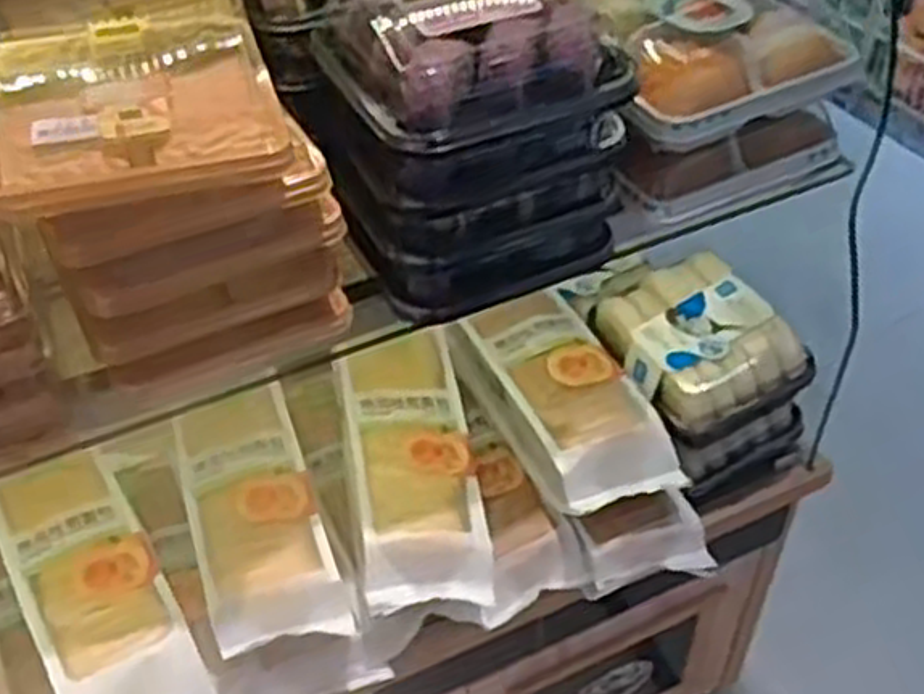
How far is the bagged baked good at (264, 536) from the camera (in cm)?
100.0
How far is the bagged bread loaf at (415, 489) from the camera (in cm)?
106.0
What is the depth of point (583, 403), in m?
1.079
